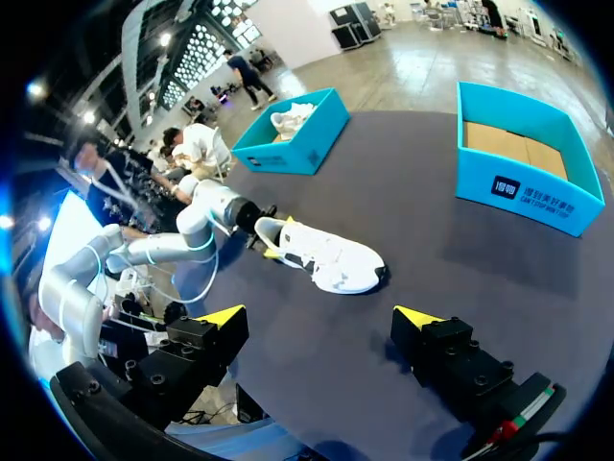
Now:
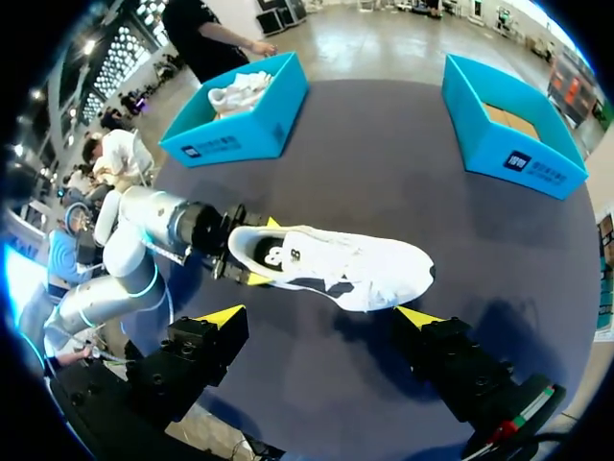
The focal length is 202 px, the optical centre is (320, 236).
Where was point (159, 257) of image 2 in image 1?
[216, 229]
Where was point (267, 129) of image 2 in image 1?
[303, 154]
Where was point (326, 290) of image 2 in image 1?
[305, 267]
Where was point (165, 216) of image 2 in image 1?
[224, 203]
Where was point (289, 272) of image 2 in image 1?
[282, 248]
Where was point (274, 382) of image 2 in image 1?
[262, 331]
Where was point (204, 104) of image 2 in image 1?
[269, 123]
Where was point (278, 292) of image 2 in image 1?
[286, 268]
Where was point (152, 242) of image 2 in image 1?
[213, 217]
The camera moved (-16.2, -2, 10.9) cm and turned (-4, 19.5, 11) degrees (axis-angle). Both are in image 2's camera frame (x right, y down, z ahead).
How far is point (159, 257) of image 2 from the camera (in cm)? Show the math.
In image 1: (216, 229)
Lens distortion: too large to triangulate
Depth by eye ≈ 44.9 cm
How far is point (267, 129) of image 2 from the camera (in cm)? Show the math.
In image 1: (303, 154)
Lens distortion: too large to triangulate
Depth by eye ≈ 36.0 cm
